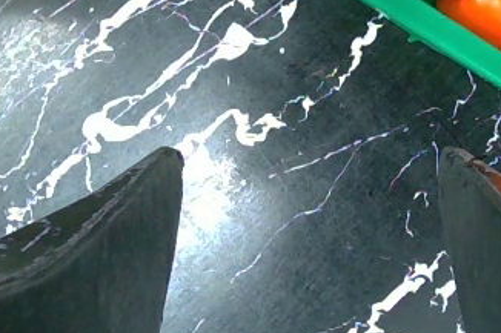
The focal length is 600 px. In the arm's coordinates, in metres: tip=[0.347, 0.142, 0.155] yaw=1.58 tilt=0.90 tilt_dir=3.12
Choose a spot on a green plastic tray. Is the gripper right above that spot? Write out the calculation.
Green plastic tray: pixel (403, 0)
Spot straight below the gripper: (305, 137)
Offset right in the picture ≈ 0.037 m
Offset up in the picture ≈ 0.055 m
Picture right, in the arm's axes = (cos(yaw), sin(yaw)) = (cos(1.58), sin(1.58)) = (-0.009, 1.000)
Picture up, in the arm's axes = (-sin(yaw), cos(yaw)) = (-1.000, -0.009)
Move = offset right * picture right + offset up * picture up = 0.037 * (-0.009, 1.000) + 0.055 * (-1.000, -0.009) = (-0.055, 0.037) m
New position = tip + move = (0.347, 0.142) + (-0.055, 0.037) = (0.292, 0.179) m
Length of the move = sqrt((-0.055)^2 + 0.037^2) = 0.066 m
Lined up (within 0.02 m)? 0.066 >= 0.02, so no
